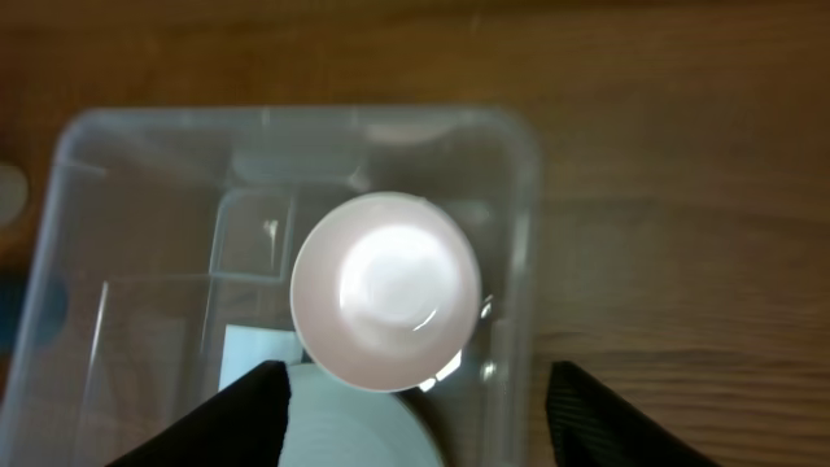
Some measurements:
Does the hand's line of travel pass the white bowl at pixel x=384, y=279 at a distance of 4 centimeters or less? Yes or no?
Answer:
no
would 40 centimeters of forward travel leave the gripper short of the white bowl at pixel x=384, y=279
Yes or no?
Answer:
no
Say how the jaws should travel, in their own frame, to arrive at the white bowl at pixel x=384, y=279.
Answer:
left: 1.9 centimeters, down: 7.2 centimeters, forward: 16.7 centimeters
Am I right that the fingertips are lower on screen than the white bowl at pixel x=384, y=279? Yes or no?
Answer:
yes
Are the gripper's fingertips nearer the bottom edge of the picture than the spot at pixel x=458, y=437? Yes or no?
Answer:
no
